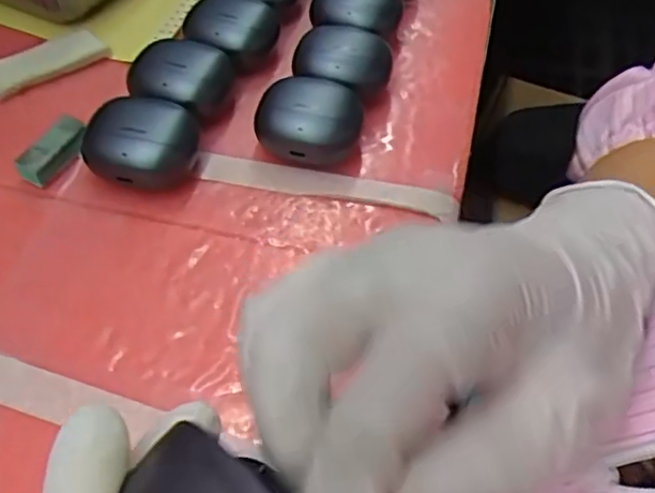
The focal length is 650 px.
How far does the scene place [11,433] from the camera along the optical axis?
263 mm

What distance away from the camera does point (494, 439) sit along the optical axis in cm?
14.6

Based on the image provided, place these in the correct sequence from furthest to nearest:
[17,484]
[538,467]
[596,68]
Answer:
1. [596,68]
2. [17,484]
3. [538,467]

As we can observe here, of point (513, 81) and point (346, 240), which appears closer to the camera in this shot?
point (346, 240)

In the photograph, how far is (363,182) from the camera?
0.351 m

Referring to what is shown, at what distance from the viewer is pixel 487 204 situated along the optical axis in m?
0.593

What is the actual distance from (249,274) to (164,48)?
0.142 metres

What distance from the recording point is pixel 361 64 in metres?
0.372

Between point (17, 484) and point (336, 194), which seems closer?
point (17, 484)

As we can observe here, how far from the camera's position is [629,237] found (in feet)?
0.657

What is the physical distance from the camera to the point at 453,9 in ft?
1.497

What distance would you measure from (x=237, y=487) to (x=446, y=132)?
0.286m

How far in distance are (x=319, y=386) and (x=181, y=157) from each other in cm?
21.3

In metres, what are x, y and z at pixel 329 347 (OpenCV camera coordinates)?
(0.000, 0.023, 0.148)

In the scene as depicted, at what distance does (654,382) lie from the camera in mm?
174

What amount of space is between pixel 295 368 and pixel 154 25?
342 millimetres

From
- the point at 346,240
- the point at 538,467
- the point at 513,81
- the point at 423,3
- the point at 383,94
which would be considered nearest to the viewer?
the point at 538,467

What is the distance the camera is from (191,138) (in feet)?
1.129

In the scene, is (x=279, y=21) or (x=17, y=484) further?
(x=279, y=21)

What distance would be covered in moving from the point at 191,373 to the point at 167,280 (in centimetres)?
5.2

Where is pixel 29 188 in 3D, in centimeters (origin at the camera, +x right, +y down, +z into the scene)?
(-15.4, -3.0, 33.7)

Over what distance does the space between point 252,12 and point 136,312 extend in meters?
0.199

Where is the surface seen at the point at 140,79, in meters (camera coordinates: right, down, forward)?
(-0.102, -0.091, 0.355)
